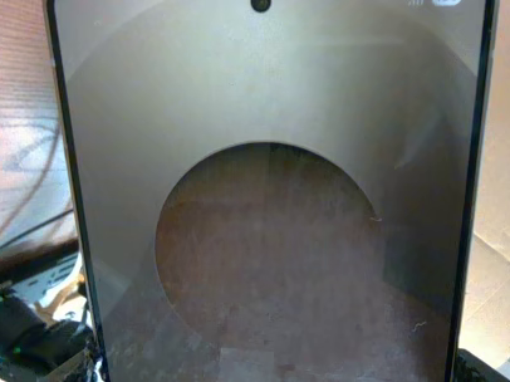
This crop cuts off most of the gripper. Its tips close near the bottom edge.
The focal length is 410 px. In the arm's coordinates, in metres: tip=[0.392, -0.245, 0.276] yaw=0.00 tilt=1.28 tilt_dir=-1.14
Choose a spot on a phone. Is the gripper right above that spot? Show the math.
Phone: pixel (274, 118)
Spot straight below the gripper: (282, 371)
Offset right in the picture: about 0.042 m
Offset up in the picture: about 0.020 m
Picture right, in the arm's axes = (cos(yaw), sin(yaw)) = (cos(0.00), sin(0.00)) = (1.000, 0.000)
Picture up, in the arm's axes = (-sin(yaw), cos(yaw)) = (0.000, 1.000)
Move = offset right * picture right + offset up * picture up = 0.042 * (1.000, 0.000) + 0.020 * (0.000, 1.000) = (0.042, 0.020) m
New position = tip + move = (0.392, -0.245) + (0.042, 0.020) = (0.434, -0.225) m
Length of the move = sqrt(0.042^2 + 0.020^2) = 0.047 m
Lined up (within 0.02 m)? 0.047 >= 0.02, so no
